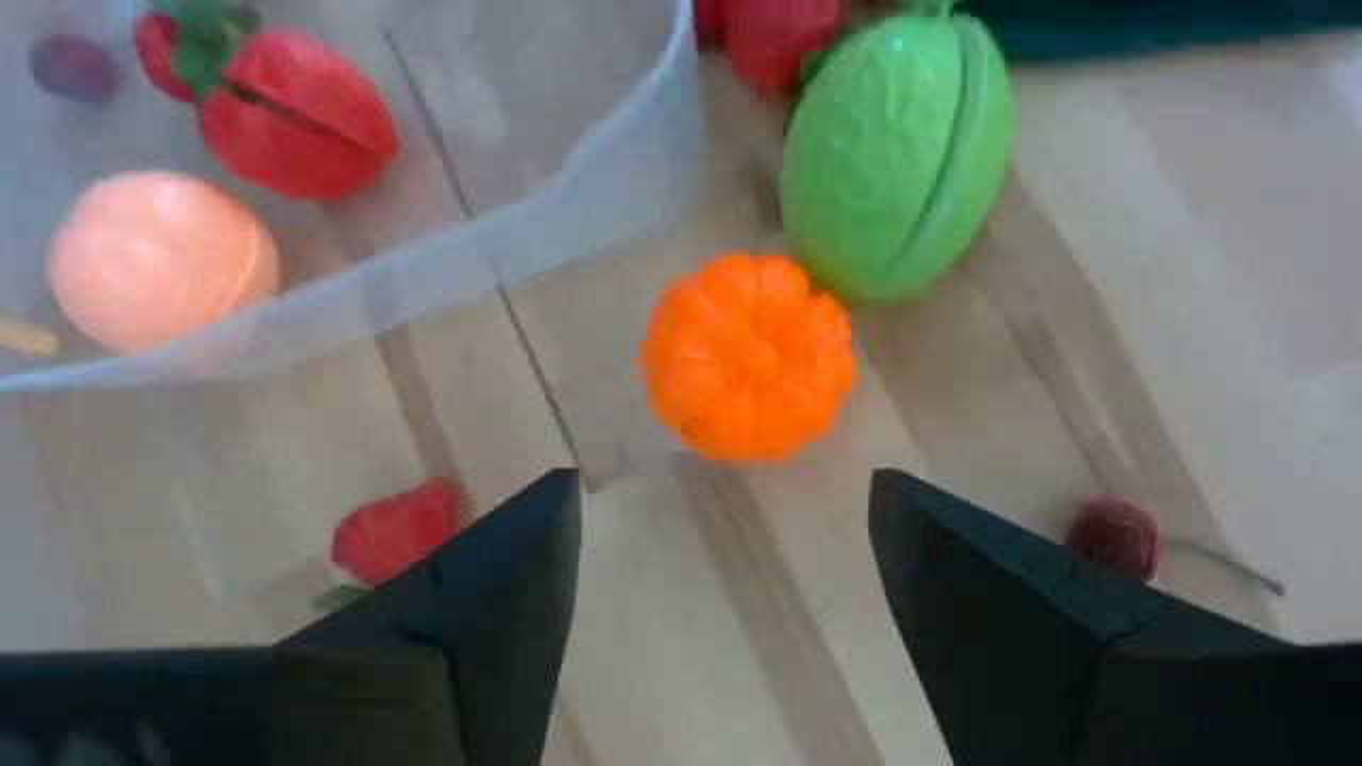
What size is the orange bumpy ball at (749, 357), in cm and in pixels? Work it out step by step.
Actual size ≈ 5.0 cm
Opposite edges: (641, 357), (854, 357)
Size in pixels = 854 − 641 = 213 px
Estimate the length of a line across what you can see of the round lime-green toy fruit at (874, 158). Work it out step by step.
Actual size ≈ 4.9 cm
Opposite edges: (786, 158), (1007, 158)
Size in pixels = 1007 − 786 = 221 px
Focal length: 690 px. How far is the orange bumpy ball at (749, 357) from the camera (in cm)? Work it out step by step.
Distance from the camera = focal length × actual size / size in pixels = 690 × 5.0 / 213 = 16.2 cm
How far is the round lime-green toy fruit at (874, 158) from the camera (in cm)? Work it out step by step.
Distance from the camera = focal length × actual size / size in pixels = 690 × 4.9 / 221 = 15.3 cm
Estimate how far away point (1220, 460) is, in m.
0.17
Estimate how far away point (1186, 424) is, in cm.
17.2
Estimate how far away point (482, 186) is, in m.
0.21
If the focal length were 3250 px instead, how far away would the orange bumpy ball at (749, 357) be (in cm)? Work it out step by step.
Distance from the camera = focal length × actual size / size in pixels = 3250 × 5.0 / 213 = 76.3 cm
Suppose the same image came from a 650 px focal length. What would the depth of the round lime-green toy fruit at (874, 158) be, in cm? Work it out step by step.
Distance from the camera = focal length × actual size / size in pixels = 650 × 4.9 / 221 = 14.4 cm
